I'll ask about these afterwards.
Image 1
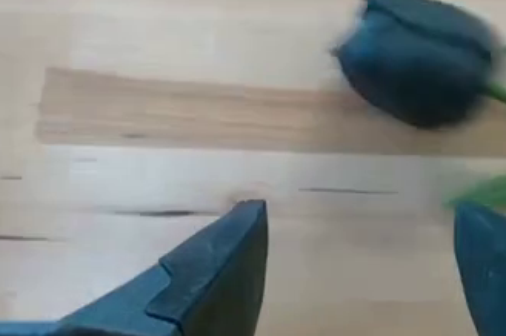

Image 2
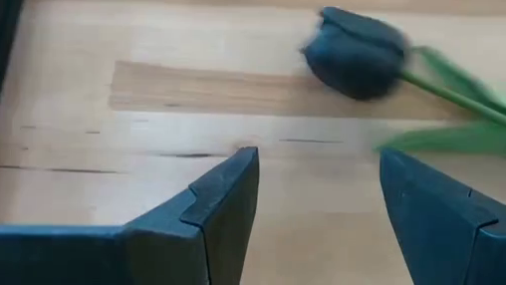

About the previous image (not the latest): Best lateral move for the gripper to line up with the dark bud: right.
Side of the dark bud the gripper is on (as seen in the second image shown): left
